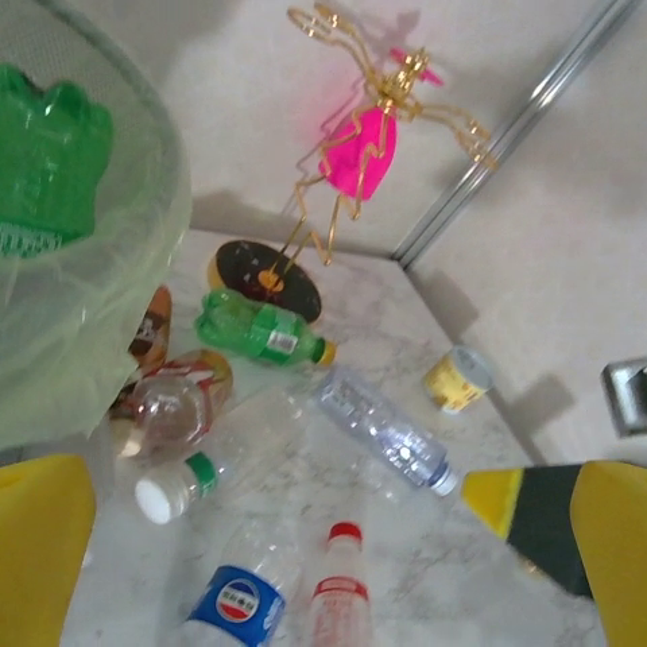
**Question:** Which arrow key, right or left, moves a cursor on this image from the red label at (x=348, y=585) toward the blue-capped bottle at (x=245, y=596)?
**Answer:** left

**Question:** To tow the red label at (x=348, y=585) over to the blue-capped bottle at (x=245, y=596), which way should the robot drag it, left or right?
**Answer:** left

